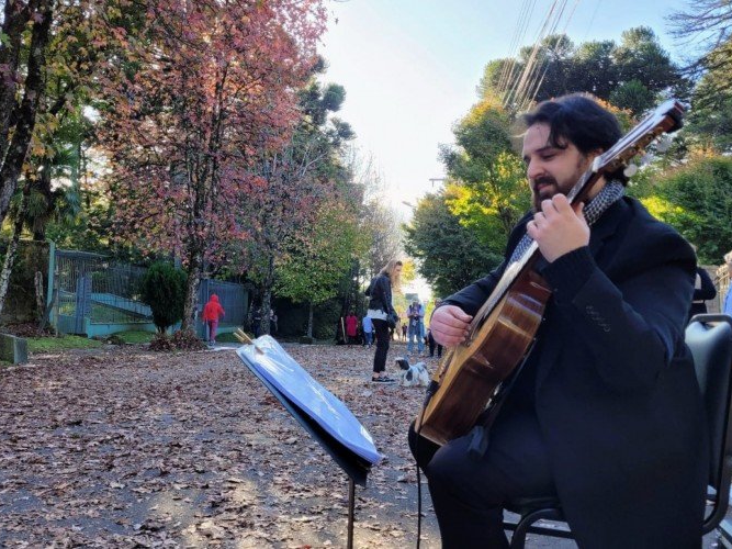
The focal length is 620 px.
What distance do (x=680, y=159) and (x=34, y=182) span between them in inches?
1137

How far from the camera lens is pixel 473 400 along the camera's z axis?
176 centimetres

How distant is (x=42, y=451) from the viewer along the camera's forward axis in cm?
524

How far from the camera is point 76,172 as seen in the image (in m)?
22.1

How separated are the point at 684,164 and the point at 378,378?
18.7 m

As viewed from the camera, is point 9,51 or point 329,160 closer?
point 9,51

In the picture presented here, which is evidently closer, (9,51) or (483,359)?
(483,359)

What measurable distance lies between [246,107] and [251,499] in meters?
16.7

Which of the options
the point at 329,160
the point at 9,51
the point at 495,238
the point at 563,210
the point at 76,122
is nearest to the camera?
the point at 563,210

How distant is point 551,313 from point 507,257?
592 millimetres

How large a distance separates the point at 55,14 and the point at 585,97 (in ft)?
42.8

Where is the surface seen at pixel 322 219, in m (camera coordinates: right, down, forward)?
(-2.29, -2.88, 31.98)

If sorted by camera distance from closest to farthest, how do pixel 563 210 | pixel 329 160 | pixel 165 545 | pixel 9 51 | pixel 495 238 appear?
pixel 563 210 < pixel 165 545 < pixel 9 51 < pixel 495 238 < pixel 329 160

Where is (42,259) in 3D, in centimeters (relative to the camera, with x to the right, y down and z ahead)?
(-1089, -50, 2040)

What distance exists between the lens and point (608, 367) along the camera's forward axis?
1481 millimetres

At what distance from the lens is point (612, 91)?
118 ft

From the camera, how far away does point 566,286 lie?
1.52m

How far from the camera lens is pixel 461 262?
3367cm

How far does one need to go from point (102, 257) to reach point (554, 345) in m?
23.7

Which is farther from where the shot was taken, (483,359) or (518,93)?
(518,93)

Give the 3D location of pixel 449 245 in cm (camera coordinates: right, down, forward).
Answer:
(454, -159, 3381)

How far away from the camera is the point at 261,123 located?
63.0ft

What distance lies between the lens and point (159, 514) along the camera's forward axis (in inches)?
146
